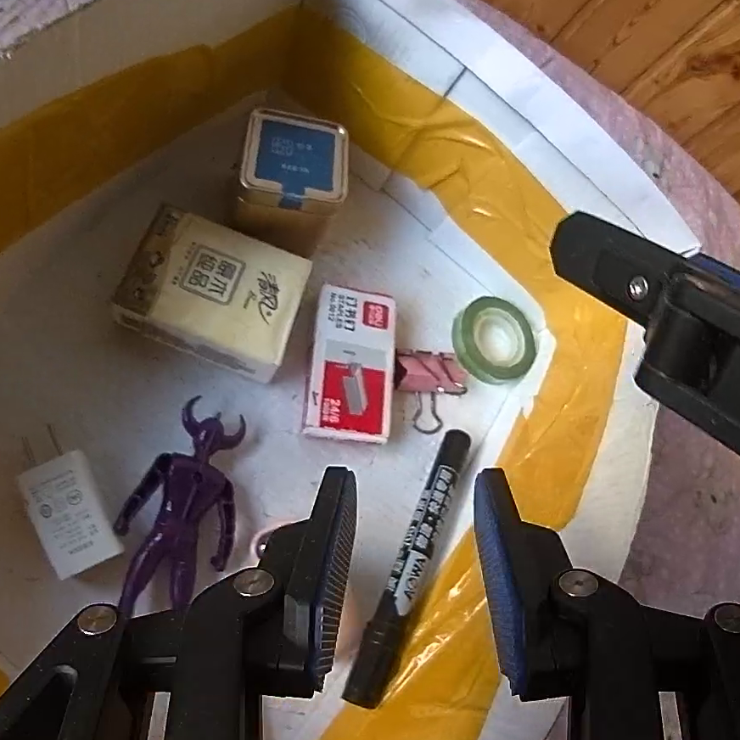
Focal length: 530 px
### Which of the two gets the smaller horizontal pixel coordinate, the white charger or the pink binder clip?
the white charger

### If the white charger is to end up where the green tape roll is now, must it go right or left in the camera view?
right

### If the camera wanted to lean toward the white cardboard box at [502, 66], which way would it lean, left or right?
right

### Which would a tape measure from the camera show a smaller reading for, the white charger or the pink binder clip?
the white charger

### Were the photo reflected across its vertical midline, where would the green tape roll end up, left or right?
left

